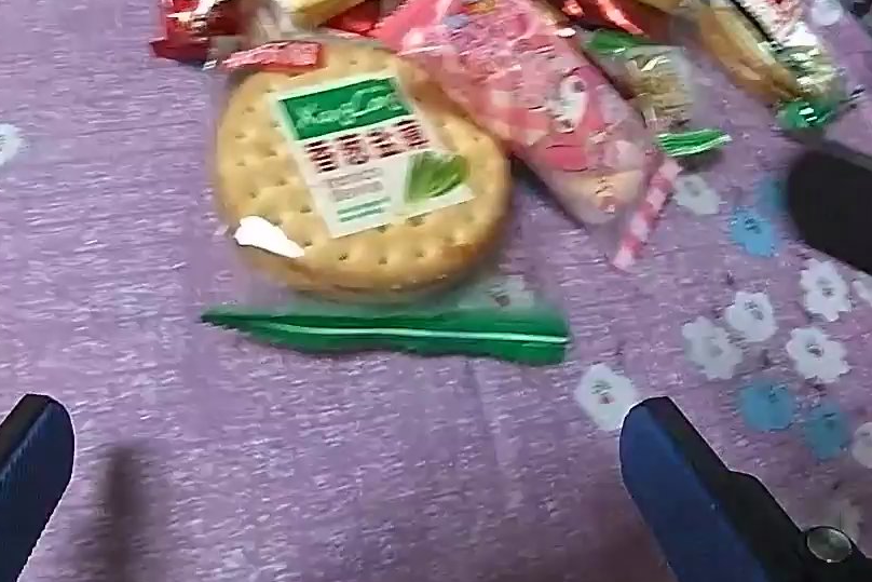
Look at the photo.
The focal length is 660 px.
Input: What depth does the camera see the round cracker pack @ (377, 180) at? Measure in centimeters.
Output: Looks like 15.8 centimetres.
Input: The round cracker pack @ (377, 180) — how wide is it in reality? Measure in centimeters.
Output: Probably around 7.4 centimetres.
